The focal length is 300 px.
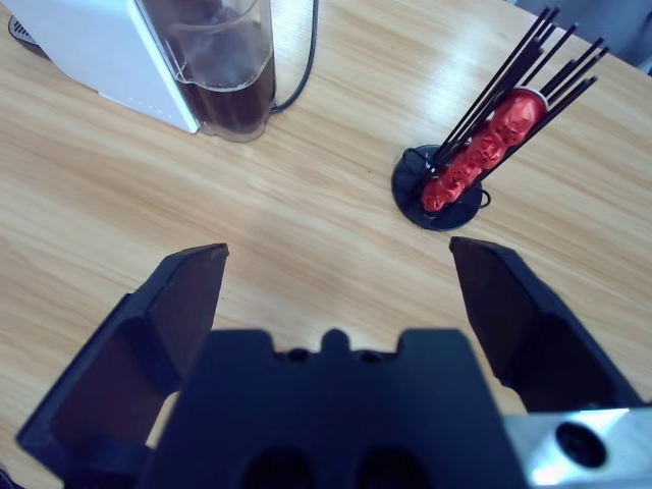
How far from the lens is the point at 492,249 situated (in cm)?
10.0

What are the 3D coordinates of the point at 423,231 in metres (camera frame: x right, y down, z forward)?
(0.104, -0.032, 0.354)

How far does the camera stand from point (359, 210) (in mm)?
350

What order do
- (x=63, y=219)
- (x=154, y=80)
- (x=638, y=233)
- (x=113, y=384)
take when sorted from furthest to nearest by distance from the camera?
1. (x=638, y=233)
2. (x=63, y=219)
3. (x=154, y=80)
4. (x=113, y=384)

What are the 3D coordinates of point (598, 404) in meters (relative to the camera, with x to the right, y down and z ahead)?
(0.056, 0.031, 0.062)

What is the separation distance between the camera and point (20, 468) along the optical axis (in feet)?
0.83

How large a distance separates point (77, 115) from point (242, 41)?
0.782ft

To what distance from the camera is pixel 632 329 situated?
0.36 metres

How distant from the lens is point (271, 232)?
33.2cm

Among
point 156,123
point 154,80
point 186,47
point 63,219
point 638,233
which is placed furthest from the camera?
point 638,233

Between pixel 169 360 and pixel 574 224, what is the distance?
0.47 m

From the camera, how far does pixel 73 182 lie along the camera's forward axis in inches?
12.51

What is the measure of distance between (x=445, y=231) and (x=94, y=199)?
38.9cm

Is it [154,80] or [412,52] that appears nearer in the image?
[154,80]

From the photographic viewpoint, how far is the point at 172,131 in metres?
0.34

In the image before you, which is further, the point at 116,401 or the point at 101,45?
the point at 101,45

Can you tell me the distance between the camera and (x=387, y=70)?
0.40m

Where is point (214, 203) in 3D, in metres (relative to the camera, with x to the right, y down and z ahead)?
(-0.132, -0.061, 0.331)

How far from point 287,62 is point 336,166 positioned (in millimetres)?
154

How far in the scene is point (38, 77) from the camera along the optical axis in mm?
339

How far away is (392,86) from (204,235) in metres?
0.30

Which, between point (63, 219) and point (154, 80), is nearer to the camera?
point (154, 80)

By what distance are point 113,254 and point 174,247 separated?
0.195 ft
